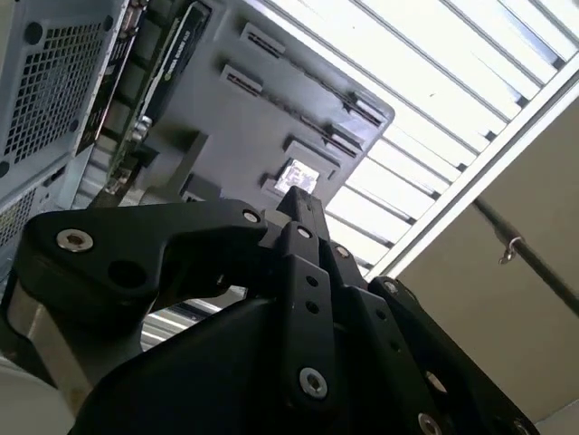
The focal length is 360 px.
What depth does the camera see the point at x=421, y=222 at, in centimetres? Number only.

41.3

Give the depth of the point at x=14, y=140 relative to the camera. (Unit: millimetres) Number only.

203

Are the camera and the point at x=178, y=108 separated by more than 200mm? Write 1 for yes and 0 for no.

1

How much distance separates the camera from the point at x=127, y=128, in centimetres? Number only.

26.6

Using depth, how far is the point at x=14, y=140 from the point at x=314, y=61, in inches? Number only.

9.0

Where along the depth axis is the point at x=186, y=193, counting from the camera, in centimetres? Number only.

33.7

